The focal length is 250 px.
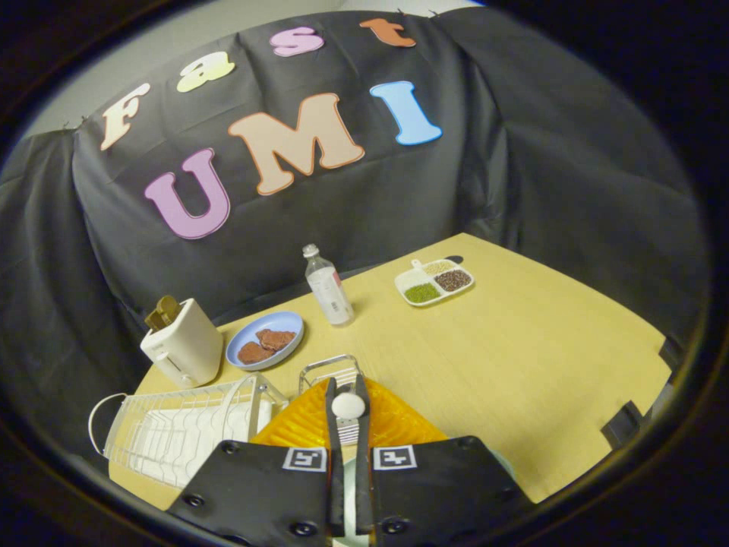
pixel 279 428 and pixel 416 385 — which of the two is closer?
pixel 279 428

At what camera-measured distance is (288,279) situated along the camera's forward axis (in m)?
0.806

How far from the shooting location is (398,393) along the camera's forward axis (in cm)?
31.6

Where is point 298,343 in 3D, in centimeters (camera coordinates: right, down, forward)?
(-13.9, 17.2, 50.0)

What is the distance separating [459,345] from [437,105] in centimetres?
86.6

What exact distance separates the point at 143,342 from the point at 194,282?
0.422 meters

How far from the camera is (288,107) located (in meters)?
0.585

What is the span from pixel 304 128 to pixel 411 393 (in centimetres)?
81.3

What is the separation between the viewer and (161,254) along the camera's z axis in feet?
2.196

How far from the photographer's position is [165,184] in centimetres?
58.4

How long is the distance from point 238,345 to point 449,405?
496 millimetres

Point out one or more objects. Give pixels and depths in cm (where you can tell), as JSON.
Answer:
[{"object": "table", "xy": [541, 357], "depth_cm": 28.1}, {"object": "wire basket", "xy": [329, 368]}, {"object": "white wire dish rack", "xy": [176, 434]}, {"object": "ribbed orange plate", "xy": [301, 429], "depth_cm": 8.2}, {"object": "cream toaster", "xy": [184, 352], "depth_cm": 39.6}, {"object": "clear bottle", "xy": [328, 288]}]

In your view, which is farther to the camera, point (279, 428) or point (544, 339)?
point (544, 339)

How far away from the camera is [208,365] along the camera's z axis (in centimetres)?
44.1

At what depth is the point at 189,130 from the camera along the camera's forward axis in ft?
1.738

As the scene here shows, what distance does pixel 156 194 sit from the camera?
23.14 inches

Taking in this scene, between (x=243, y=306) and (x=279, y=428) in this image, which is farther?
(x=243, y=306)

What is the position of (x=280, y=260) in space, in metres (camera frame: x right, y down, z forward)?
(-0.271, -0.048, 0.776)
